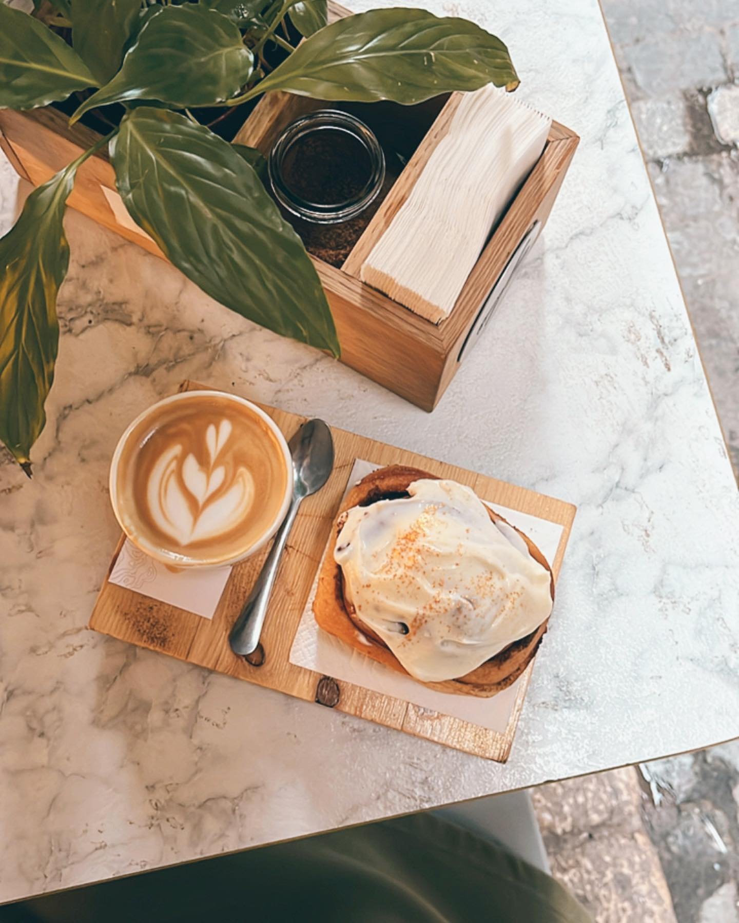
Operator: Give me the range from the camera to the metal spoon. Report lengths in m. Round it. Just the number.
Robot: 0.71
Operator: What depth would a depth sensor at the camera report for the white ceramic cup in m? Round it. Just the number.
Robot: 0.68
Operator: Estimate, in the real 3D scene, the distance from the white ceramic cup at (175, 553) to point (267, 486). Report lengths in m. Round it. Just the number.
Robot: 0.06
